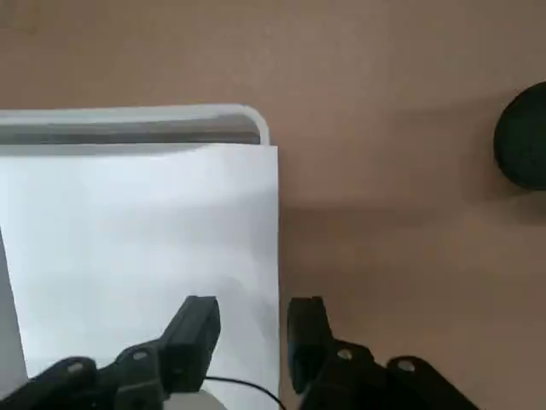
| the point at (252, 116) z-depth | 6.0 inches |
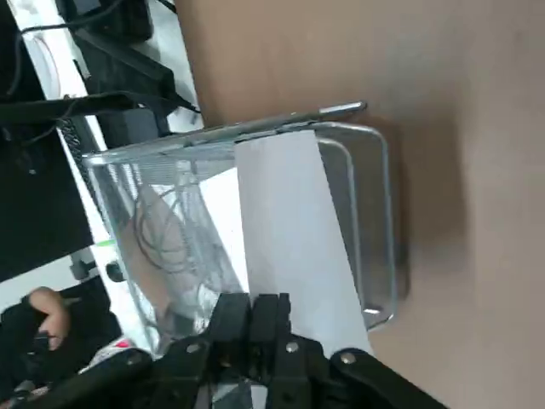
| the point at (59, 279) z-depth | 90.6 inches |
